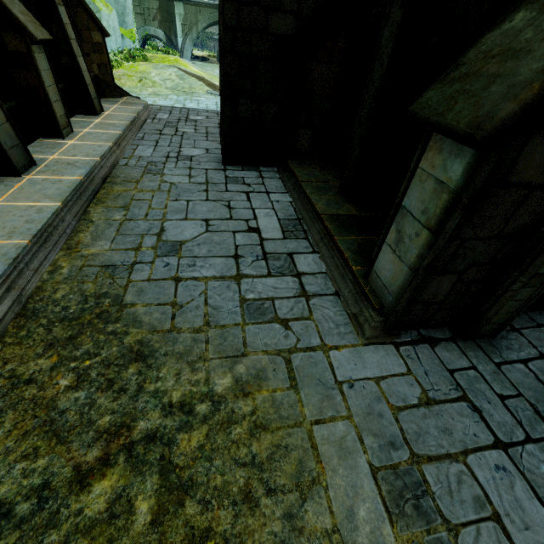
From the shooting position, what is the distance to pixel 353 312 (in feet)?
12.4

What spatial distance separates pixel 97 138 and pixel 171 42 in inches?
1155

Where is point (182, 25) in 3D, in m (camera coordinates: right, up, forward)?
(-9.03, 24.85, 27.38)

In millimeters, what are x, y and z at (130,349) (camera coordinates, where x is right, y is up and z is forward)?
(-1594, -876, 3064)

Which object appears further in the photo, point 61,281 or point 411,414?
point 61,281

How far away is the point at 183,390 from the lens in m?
2.78

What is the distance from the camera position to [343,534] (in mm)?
2084

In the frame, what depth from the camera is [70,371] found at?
281 centimetres

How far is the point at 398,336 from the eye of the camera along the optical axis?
3580 mm

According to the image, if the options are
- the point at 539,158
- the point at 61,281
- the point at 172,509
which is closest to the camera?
the point at 172,509

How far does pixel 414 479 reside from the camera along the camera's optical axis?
240cm

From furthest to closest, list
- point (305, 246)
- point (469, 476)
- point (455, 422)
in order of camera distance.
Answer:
point (305, 246) → point (455, 422) → point (469, 476)

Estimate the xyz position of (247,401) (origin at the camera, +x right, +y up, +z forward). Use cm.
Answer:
(-25, -132, 276)

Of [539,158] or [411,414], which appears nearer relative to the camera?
[539,158]

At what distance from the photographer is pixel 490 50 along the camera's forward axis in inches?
86.4

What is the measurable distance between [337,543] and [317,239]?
408 cm

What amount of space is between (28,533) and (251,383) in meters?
1.89

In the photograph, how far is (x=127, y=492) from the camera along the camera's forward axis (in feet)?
6.85

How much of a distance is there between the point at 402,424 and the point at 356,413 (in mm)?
463

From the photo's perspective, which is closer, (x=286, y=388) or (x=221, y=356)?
(x=286, y=388)

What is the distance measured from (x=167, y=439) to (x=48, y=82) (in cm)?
846

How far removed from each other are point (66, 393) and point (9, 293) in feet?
5.58

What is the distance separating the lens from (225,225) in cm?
524
